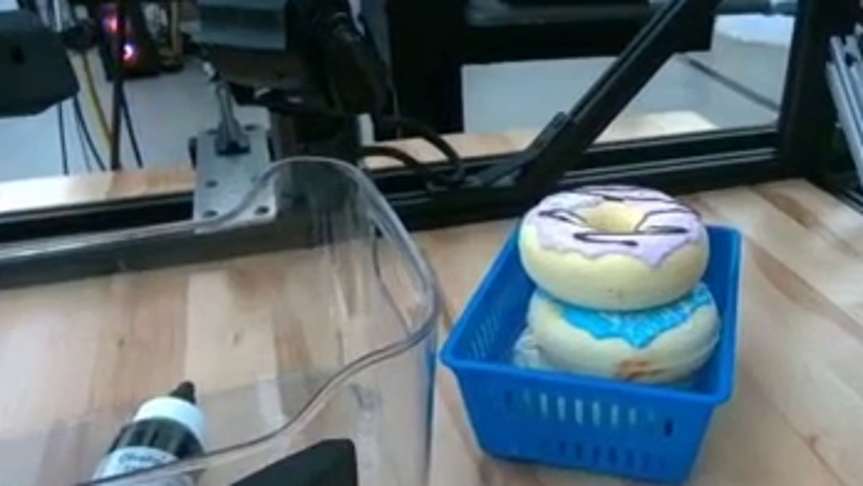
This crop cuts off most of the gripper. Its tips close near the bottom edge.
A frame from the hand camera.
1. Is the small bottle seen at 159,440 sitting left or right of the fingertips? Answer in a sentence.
To bring the tool in line with the small bottle seen at 159,440, nudge it left.
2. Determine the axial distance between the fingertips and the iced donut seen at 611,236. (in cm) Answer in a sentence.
Looking down the gripper's axis, the fingertips are behind the iced donut seen at 611,236 by 22.6 cm.
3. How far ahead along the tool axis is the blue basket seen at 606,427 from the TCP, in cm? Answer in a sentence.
To be level with the blue basket seen at 606,427, the gripper must still advance 18.9 cm.
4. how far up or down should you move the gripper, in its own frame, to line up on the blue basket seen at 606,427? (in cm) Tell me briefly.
You'd move 9.1 cm down.
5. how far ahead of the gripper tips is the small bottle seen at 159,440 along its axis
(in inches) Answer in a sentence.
Looking down the gripper's axis, the fingertips are behind the small bottle seen at 159,440 by 6.7 in.
